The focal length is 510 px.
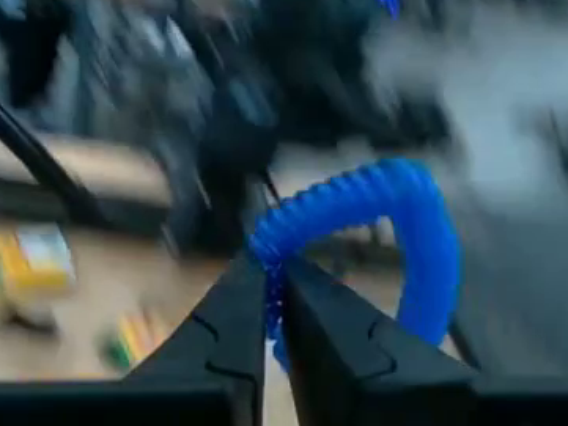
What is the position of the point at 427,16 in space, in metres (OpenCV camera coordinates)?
(1.176, -1.634, 4.309)

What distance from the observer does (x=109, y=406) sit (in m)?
0.034

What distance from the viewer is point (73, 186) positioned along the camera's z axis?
51.7 cm

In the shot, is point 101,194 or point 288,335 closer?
point 288,335

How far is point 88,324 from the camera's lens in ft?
1.467

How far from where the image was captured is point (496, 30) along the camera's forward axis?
428.7cm

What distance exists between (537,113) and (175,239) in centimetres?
397.7

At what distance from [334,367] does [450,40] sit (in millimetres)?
4577

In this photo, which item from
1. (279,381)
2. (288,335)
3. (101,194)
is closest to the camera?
(288,335)

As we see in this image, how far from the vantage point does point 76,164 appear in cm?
65.0

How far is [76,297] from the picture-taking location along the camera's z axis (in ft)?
1.531

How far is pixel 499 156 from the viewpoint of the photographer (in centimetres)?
324.4

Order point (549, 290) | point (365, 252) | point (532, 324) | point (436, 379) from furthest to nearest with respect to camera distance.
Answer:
1. point (365, 252)
2. point (549, 290)
3. point (532, 324)
4. point (436, 379)

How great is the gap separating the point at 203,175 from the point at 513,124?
369.2 cm

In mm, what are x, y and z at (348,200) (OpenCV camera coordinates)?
(12, -3, 102)

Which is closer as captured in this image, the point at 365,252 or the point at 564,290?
the point at 564,290

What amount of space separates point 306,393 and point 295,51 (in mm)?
340

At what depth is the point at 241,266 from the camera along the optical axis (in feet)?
0.318

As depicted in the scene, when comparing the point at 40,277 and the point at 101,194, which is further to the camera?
the point at 101,194

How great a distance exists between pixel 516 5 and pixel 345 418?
15.961 ft

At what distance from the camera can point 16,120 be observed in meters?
0.470

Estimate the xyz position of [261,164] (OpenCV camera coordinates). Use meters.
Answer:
(-0.023, -0.049, 0.511)

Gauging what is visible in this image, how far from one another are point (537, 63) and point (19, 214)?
14.654 feet
